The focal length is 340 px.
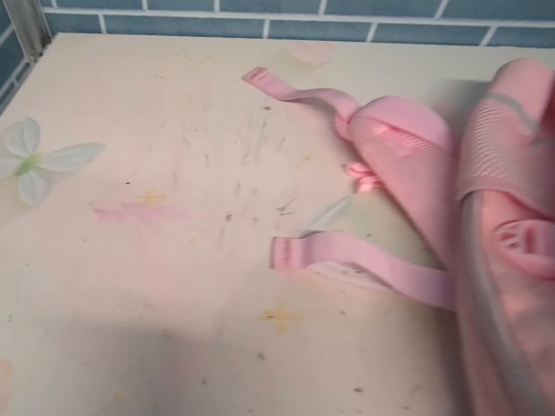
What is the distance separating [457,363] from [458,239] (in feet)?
0.222

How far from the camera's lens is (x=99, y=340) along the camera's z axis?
19.0 cm

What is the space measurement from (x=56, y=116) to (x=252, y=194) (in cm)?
21.4

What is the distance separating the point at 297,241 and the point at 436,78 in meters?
0.258

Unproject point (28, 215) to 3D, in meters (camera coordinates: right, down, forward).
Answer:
(-0.198, 0.003, 0.236)

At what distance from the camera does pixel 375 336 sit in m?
0.230

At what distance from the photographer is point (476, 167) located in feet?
0.870

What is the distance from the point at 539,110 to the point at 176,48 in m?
0.334

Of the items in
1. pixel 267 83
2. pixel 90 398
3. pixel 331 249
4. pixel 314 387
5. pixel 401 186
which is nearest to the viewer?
pixel 90 398

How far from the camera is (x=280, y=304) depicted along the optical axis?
231 millimetres

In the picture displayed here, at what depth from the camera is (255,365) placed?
203mm

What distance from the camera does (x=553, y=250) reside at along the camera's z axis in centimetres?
22.5

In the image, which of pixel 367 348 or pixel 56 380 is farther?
pixel 367 348

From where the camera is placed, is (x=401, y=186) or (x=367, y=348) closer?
(x=367, y=348)

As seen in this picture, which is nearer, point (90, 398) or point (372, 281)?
point (90, 398)

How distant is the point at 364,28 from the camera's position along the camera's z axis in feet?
1.542

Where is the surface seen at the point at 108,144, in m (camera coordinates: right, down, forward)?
(-0.156, -0.056, 0.298)

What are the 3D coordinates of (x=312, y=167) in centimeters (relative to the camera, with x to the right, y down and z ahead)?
(2.5, -3.0, 31.6)

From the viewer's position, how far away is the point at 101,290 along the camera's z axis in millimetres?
210

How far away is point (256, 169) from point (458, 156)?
148 millimetres

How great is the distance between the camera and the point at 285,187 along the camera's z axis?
297 mm

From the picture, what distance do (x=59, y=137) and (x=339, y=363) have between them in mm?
296

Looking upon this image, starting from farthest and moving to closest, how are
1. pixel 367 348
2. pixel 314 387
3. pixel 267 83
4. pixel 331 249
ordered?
pixel 267 83
pixel 331 249
pixel 367 348
pixel 314 387
